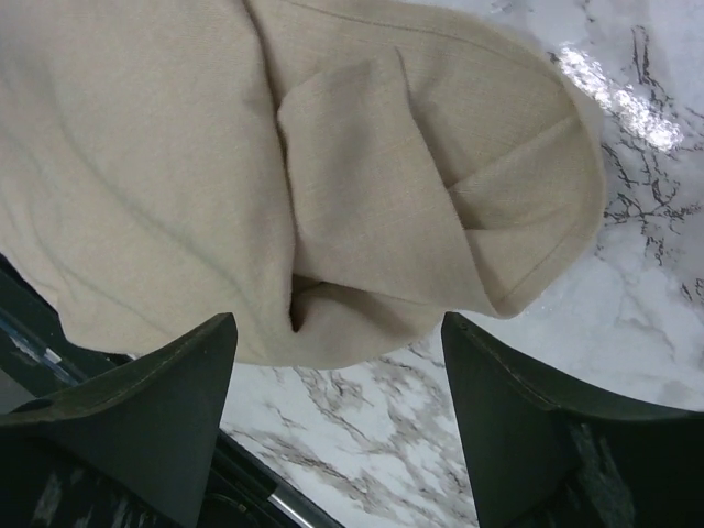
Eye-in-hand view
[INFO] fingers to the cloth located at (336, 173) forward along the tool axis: 7.5 cm
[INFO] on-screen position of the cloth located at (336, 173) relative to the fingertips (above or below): above
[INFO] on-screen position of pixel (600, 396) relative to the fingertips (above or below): below
